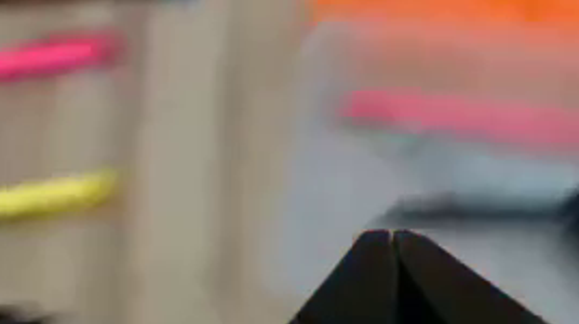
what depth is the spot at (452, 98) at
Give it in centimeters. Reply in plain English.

Somewhere near 34.4 centimetres.

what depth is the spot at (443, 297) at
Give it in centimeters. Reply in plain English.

Somewhere near 8.0 centimetres.

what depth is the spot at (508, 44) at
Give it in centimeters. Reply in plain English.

Somewhere near 35.6 centimetres.

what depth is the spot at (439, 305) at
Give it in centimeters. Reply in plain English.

Somewhere near 7.8 centimetres.

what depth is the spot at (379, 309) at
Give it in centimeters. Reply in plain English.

Somewhere near 7.7 centimetres.

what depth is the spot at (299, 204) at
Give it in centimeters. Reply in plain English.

Somewhere near 32.7 centimetres.

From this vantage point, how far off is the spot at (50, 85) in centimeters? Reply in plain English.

Depth: 35.6 centimetres.

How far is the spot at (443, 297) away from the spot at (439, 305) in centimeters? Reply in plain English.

Roughly 0.3 centimetres in a straight line.

